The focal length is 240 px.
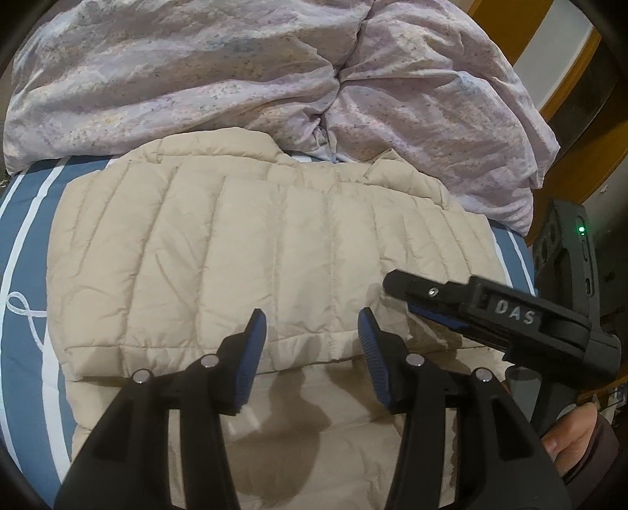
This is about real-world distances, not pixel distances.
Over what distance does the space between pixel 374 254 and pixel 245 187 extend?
4.76 inches

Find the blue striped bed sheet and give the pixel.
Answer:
[28, 243]

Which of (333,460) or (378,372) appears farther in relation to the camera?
(333,460)

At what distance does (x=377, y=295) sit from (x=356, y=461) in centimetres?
12.9

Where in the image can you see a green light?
[581,228]

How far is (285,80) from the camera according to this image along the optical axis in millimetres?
237

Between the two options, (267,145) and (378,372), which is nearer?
(378,372)

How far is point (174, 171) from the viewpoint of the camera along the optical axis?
191 mm

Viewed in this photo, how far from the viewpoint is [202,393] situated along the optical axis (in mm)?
60

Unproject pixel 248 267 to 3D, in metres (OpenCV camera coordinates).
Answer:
(-0.042, 0.007, 0.155)

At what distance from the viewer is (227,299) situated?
141 mm

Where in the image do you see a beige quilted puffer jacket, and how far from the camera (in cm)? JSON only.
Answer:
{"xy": [255, 255], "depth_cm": 16.0}

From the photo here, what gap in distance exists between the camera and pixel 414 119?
0.270 m

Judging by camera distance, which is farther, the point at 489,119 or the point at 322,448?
the point at 489,119

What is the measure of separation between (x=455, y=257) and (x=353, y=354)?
0.181m

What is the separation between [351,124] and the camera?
0.289m

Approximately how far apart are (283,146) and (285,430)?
1.003ft

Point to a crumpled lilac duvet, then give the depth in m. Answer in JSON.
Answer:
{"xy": [236, 79], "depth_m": 0.220}

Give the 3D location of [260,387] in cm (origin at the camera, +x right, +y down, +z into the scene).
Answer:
(-3.5, 8.9, 14.4)

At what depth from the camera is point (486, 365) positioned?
206 millimetres

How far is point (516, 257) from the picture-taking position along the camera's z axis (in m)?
0.402
